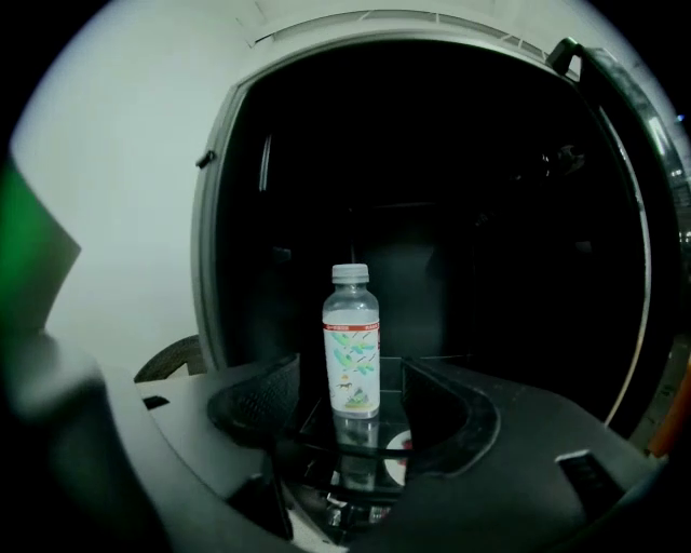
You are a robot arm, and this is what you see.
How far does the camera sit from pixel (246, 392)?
0.050m
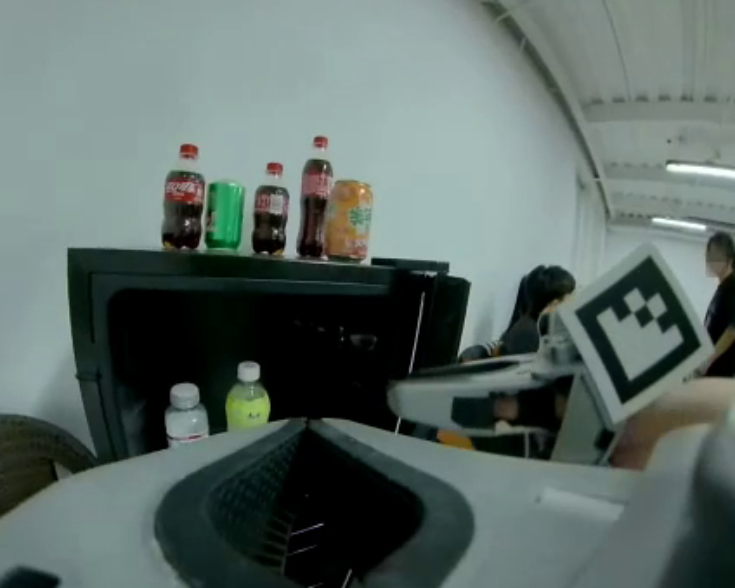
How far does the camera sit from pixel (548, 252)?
2.077m
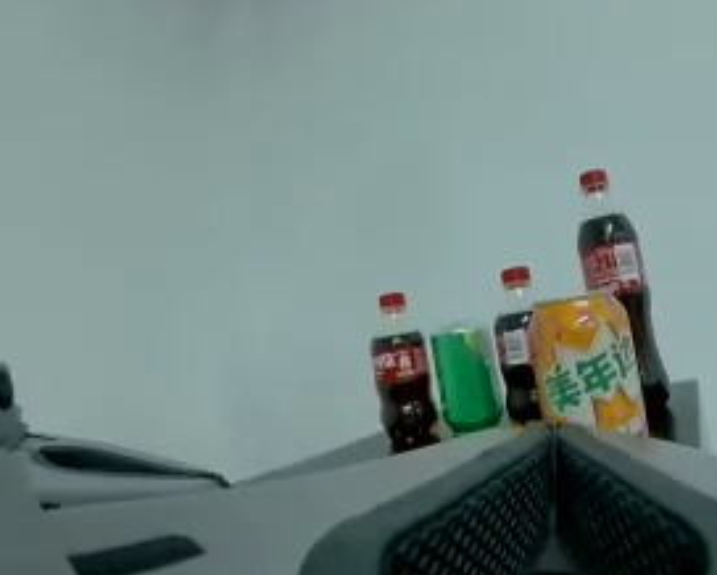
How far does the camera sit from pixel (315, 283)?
0.845m
